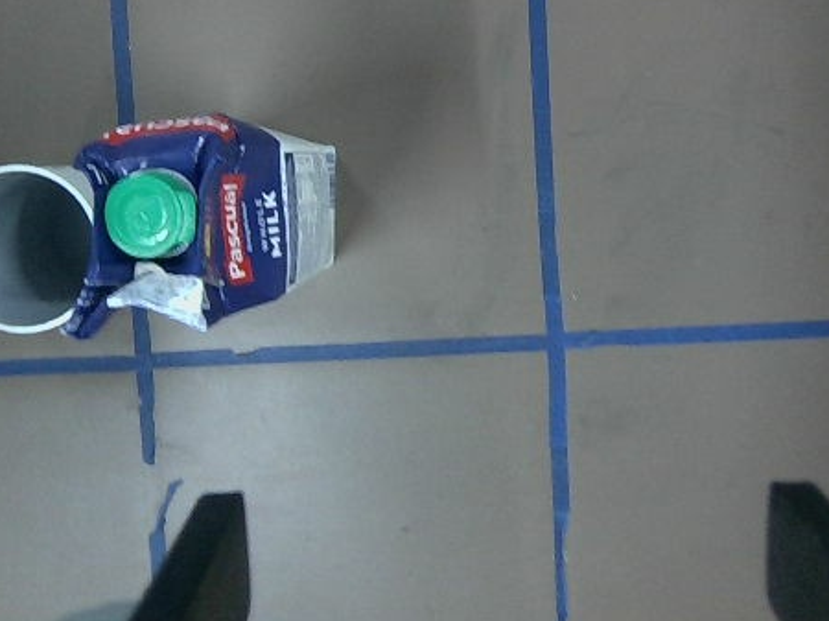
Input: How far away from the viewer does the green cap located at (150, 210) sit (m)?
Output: Looking through the camera, the green cap located at (150, 210) is about 0.31 m away.
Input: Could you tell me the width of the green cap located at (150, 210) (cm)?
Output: From the image, the width of the green cap located at (150, 210) is estimated at 3 cm.
